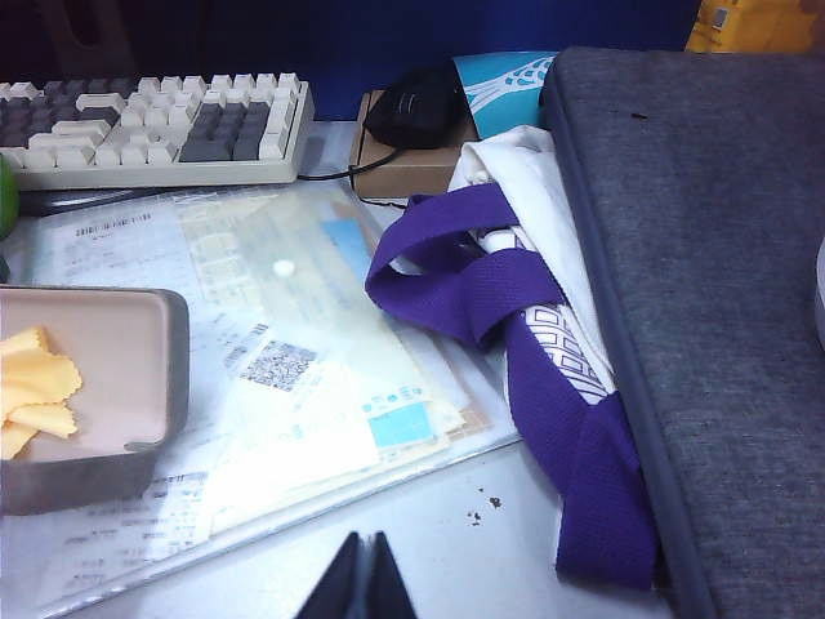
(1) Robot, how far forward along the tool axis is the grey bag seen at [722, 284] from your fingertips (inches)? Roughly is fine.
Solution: 6 inches
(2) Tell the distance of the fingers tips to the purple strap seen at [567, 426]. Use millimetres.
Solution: 156 millimetres
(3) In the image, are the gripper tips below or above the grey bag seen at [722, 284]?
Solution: below
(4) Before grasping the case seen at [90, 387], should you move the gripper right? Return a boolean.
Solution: false
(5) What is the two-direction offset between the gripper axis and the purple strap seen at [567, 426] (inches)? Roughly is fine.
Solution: right 3 inches, then down 3 inches
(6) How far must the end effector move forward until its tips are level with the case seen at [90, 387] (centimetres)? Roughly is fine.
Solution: 13 centimetres
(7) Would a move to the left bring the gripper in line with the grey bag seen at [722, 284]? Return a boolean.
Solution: false
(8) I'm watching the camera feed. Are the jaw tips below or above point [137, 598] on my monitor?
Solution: above
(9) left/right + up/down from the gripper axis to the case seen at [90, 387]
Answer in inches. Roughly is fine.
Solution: left 5 inches, then down 3 inches
